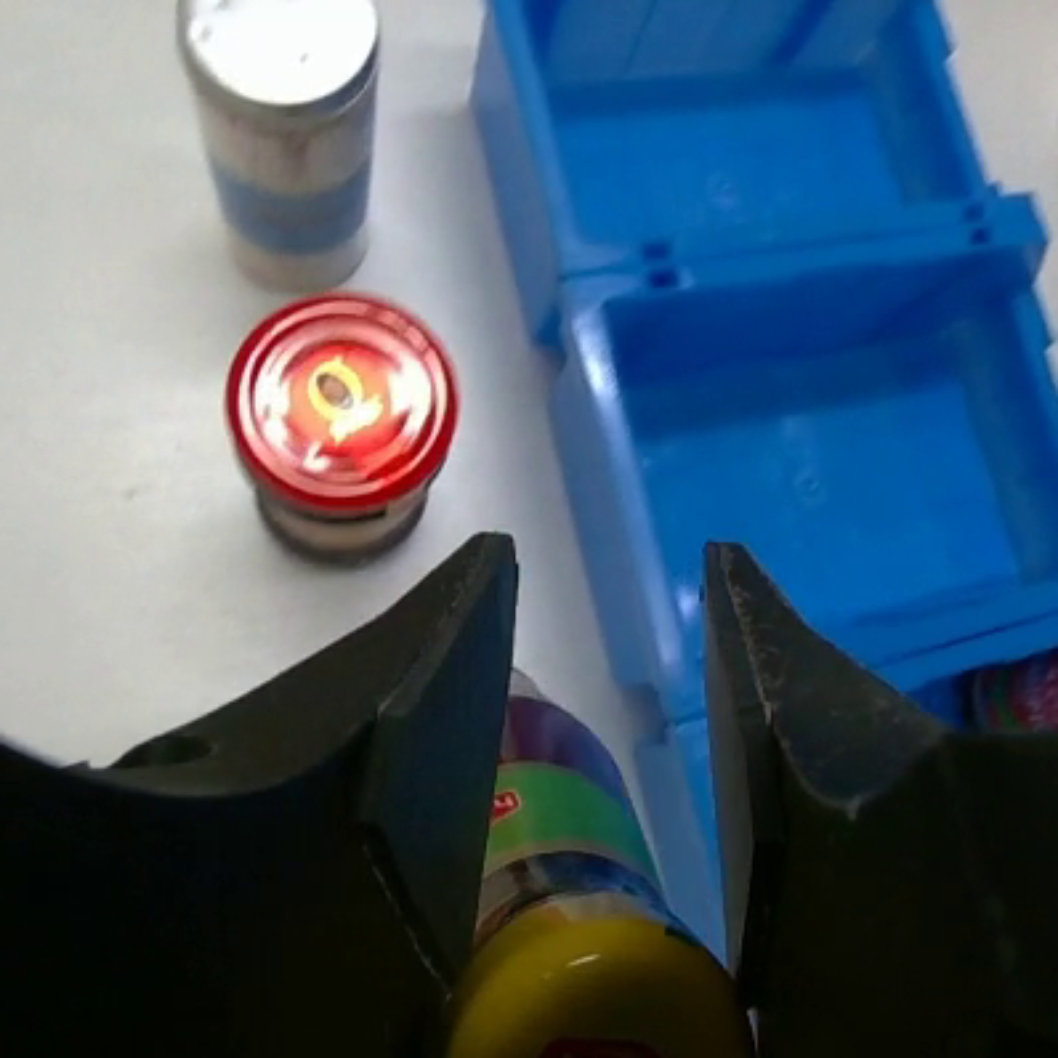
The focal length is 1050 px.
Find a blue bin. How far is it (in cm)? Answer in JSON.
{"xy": [774, 269], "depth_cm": 38.0}
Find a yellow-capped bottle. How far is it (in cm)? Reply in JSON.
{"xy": [586, 979], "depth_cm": 9.1}
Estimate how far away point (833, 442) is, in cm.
49.2
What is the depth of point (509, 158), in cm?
43.4
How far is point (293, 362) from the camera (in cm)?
30.0
